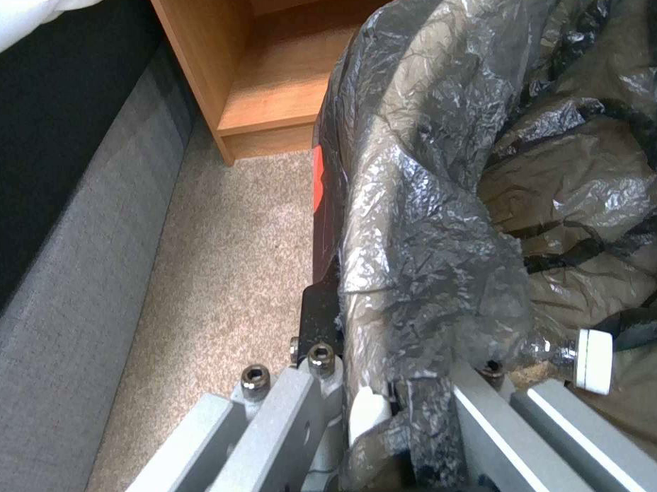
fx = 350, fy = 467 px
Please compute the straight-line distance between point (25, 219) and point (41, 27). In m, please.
That's roughly 0.161 m.

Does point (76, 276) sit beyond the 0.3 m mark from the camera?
Yes.

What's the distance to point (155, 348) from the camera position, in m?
0.524 m from the camera.

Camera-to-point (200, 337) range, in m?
Its depth is about 0.516 m.

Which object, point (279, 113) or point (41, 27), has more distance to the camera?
Point (279, 113), by depth.

